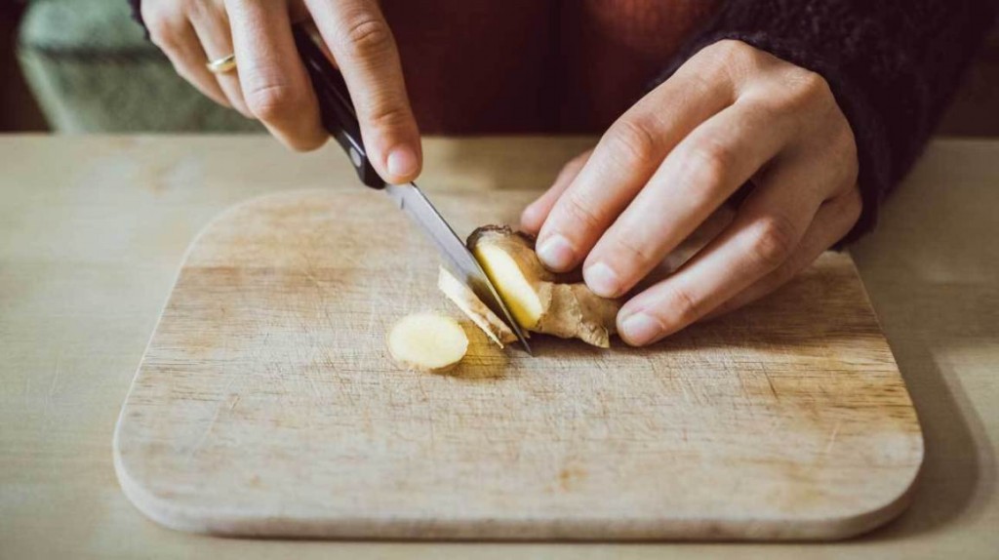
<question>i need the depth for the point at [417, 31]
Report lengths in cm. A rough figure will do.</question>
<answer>54 cm</answer>
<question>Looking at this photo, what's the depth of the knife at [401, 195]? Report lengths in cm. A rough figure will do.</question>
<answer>46 cm</answer>
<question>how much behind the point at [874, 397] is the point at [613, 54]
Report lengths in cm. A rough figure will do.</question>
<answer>13 cm</answer>
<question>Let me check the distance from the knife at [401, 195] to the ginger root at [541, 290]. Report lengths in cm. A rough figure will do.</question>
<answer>7 cm</answer>
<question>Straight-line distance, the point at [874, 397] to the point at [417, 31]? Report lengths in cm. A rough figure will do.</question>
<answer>24 cm</answer>
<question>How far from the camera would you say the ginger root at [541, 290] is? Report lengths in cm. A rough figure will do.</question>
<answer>42 cm</answer>
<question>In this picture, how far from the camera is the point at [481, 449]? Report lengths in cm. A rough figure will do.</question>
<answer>39 cm</answer>
